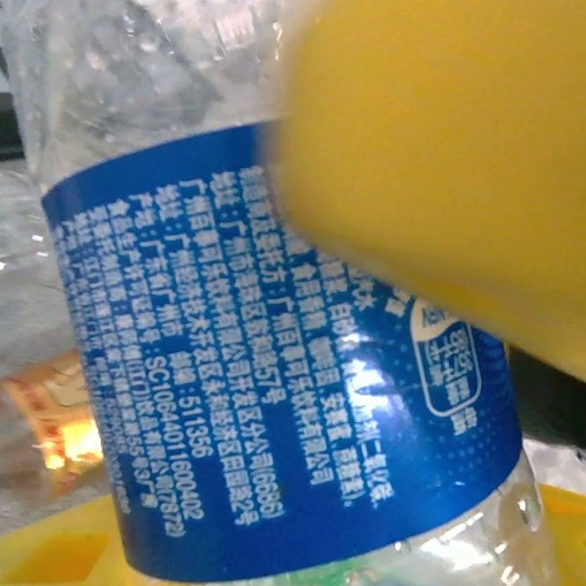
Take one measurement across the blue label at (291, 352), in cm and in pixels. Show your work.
True span ≈ 4.4 cm
Edges: (238, 127), (340, 558)
Apparent span = √((340 − 238)² + (558 − 127)²) = 443 px
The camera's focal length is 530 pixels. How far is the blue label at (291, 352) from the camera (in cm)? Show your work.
Distance from the camera = focal length × true span ÷ apparent span = 530 × 4.4 ÷ 443 = 5.3 cm
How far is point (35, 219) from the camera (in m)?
0.264
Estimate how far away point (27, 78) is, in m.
0.065
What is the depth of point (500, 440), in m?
0.064
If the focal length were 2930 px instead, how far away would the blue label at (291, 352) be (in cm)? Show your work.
Distance from the camera = focal length × true span ÷ apparent span = 2930 × 4.4 ÷ 443 = 29.1 cm
